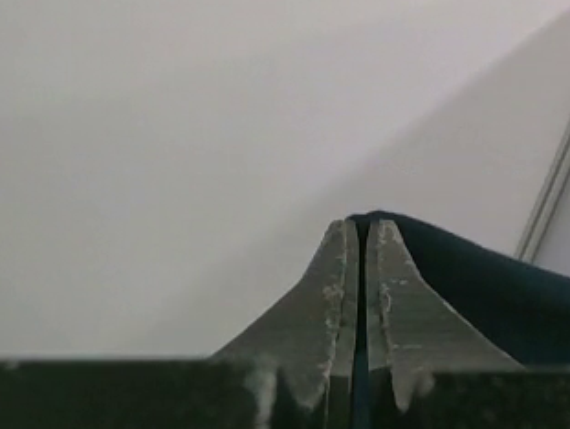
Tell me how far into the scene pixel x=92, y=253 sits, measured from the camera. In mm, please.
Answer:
863 mm
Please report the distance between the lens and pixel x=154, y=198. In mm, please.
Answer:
863 mm
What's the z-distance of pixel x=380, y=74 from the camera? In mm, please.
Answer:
915 mm
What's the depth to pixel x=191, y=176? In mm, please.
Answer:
870 mm
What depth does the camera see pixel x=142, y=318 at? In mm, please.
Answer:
926 mm
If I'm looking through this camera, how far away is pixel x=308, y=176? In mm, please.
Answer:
937 mm
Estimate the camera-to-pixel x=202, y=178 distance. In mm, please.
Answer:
877 mm
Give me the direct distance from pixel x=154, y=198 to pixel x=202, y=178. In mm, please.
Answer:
60 mm
